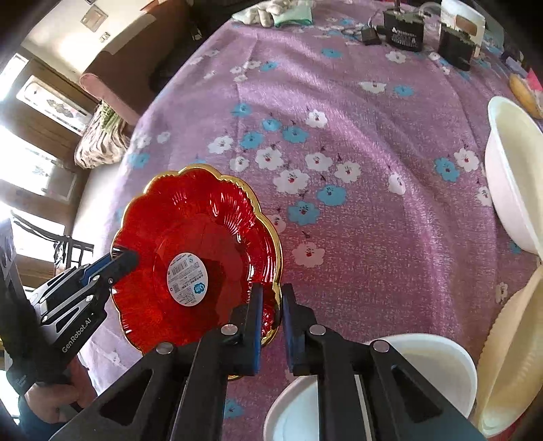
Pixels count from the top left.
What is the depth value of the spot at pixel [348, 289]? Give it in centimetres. 12.8 centimetres
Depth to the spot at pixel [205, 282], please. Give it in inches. 6.0 inches
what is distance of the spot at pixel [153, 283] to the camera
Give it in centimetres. 17.0 centimetres
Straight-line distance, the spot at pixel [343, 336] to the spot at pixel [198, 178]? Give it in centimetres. 15.2 centimetres
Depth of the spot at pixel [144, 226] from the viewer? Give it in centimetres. 16.6 centimetres
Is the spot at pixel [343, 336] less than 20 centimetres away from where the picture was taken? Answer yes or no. Yes
